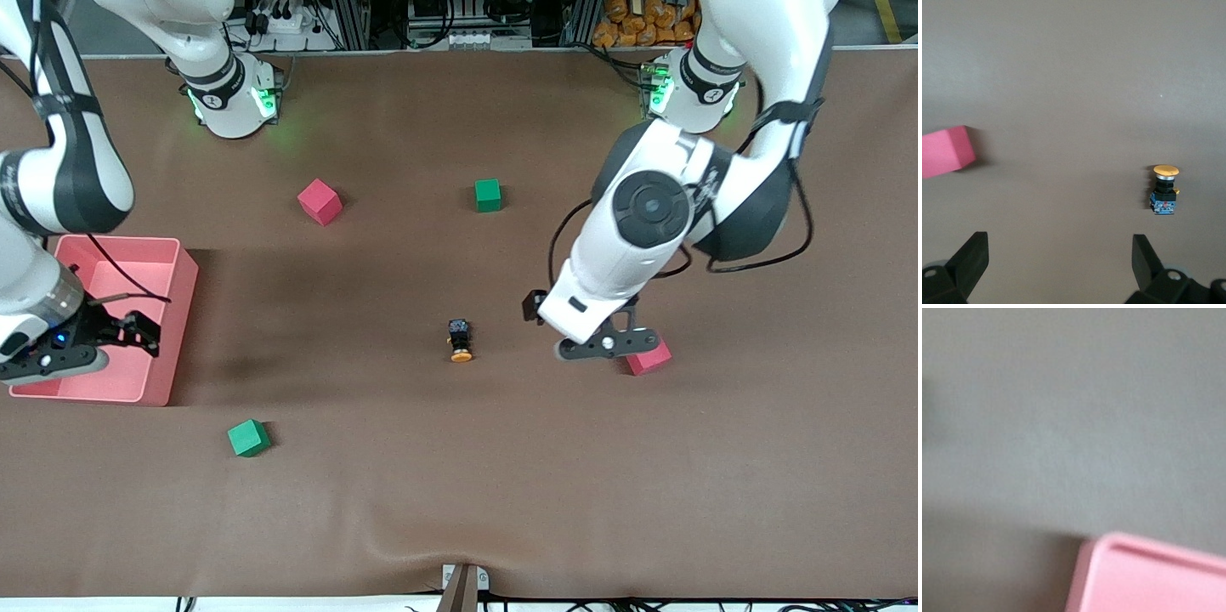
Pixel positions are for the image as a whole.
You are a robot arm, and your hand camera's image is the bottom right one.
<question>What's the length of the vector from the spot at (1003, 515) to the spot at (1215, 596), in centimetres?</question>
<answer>17 centimetres.</answer>
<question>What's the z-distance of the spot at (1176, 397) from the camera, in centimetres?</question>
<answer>40 centimetres.</answer>
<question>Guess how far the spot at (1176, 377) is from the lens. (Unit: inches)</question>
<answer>16 inches.</answer>
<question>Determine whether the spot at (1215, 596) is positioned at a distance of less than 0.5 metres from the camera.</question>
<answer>Yep.</answer>
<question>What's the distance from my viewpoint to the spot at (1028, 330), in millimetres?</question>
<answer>392 millimetres.</answer>
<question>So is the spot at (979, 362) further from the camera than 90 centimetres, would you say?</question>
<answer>Nope.</answer>
